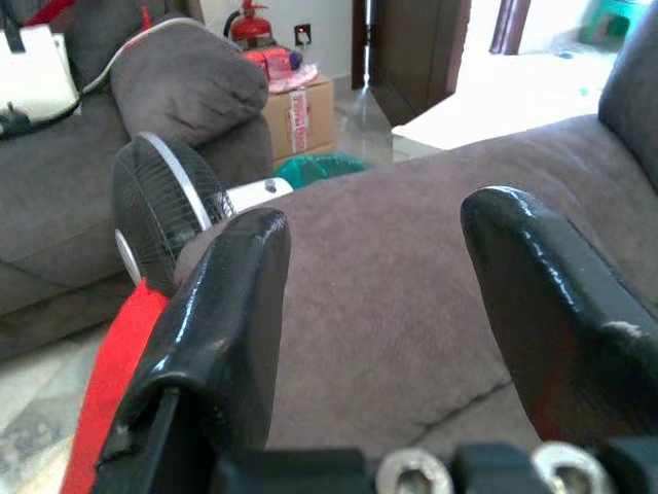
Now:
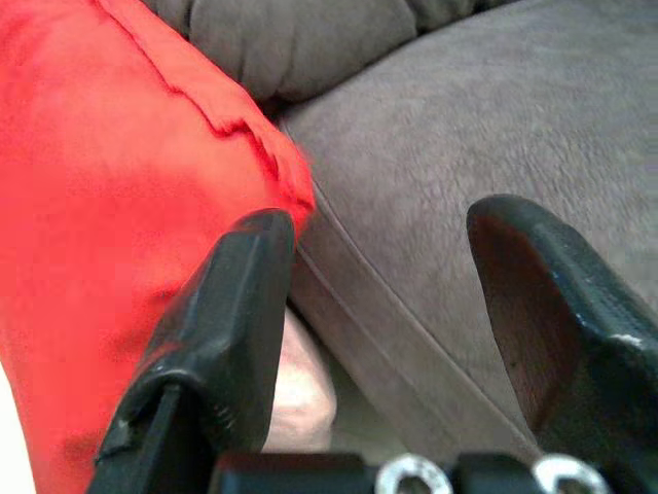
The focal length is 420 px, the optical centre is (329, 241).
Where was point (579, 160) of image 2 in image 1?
out of view
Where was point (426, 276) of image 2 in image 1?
out of view
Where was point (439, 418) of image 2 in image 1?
out of view
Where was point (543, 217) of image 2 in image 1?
on the gripper
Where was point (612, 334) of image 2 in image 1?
on the gripper
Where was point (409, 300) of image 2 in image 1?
out of view
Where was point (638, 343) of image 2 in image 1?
on the gripper
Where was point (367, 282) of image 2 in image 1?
out of view
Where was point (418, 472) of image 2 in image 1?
on the gripper
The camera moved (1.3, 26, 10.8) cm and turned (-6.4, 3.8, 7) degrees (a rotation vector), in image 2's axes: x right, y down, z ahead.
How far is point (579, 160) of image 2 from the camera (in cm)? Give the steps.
Same point in image 1: out of view, so can't triangulate
Depth ≈ 19.8 cm
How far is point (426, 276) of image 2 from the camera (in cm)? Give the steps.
Same point in image 1: out of view, so can't triangulate
Depth ≈ 20.7 cm
